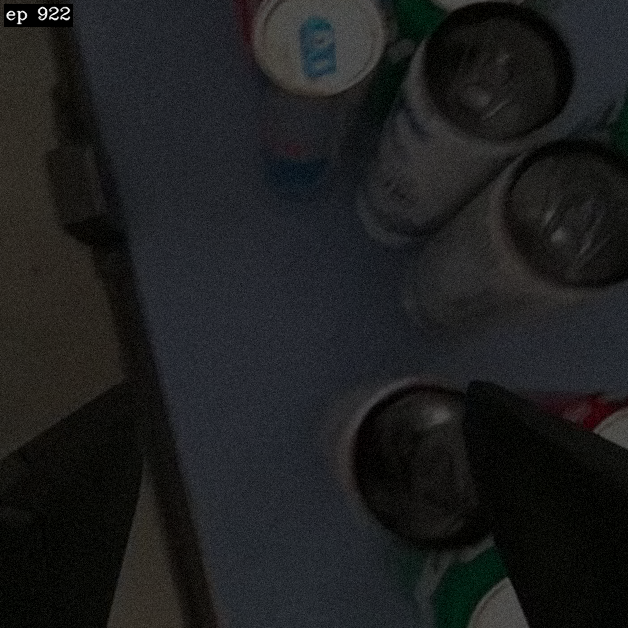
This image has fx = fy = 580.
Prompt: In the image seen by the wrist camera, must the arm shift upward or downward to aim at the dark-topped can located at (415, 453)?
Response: down

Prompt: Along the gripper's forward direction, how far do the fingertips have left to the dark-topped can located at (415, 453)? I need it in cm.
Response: 5.7

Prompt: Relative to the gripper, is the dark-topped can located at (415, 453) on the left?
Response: no

